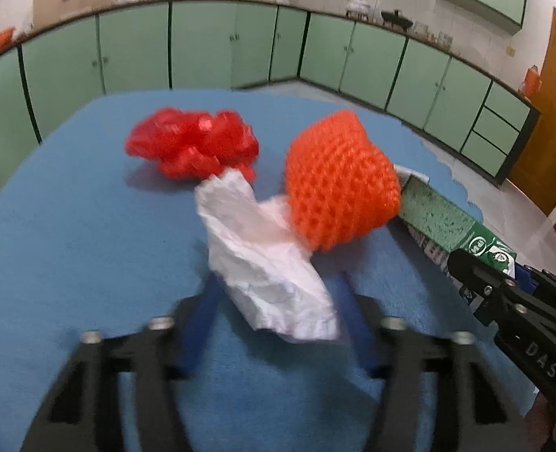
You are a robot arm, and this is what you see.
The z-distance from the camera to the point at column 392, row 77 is 62.0 inches.
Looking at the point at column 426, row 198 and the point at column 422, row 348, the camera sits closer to the point at column 422, row 348.
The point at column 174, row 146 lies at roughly 6.5 inches from the camera.
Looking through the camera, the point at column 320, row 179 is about 4.9 inches away.
